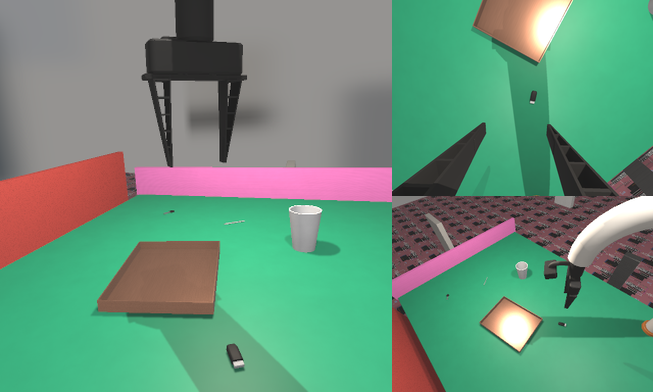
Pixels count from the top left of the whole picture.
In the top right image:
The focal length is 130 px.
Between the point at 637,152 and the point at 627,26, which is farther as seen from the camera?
the point at 637,152

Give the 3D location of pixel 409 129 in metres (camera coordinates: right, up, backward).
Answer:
(-0.426, -0.117, -0.485)

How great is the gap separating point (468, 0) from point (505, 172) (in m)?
0.60

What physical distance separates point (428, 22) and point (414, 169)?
560 millimetres

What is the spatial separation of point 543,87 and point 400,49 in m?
0.48

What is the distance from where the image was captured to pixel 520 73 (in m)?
0.42

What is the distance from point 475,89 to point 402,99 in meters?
0.27

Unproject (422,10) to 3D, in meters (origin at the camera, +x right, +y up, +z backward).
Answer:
(-0.299, 0.264, -0.388)

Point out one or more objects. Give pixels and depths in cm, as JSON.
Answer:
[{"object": "plug", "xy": [533, 97], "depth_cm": 42.9}]

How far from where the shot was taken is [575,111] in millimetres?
445

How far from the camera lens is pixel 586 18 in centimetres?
37.8

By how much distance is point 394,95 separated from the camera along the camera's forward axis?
17.92 inches

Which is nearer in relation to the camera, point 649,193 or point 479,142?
point 479,142

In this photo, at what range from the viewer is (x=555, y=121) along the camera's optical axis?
45.6cm

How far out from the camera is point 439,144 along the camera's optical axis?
0.49 metres

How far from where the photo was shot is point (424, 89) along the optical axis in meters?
0.45

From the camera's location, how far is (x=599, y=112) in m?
0.44

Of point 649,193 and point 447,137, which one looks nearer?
point 447,137
